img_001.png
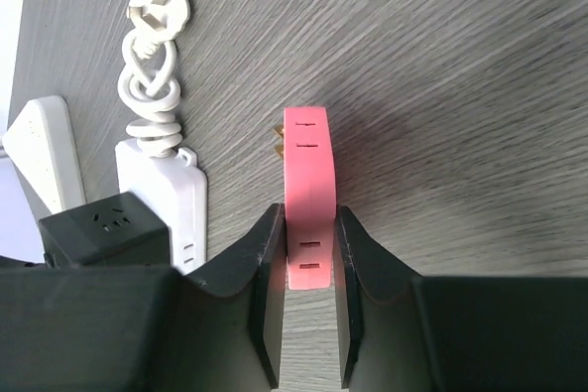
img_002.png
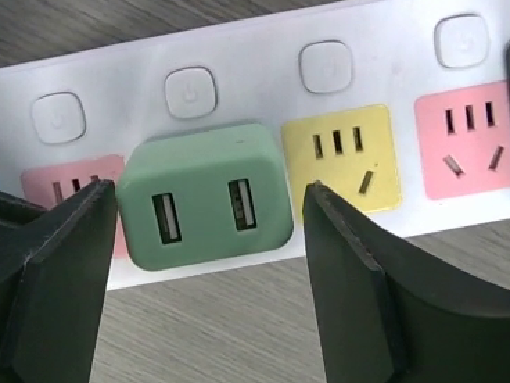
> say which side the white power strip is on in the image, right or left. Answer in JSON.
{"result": "right"}
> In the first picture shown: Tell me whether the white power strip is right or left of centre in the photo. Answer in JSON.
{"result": "left"}
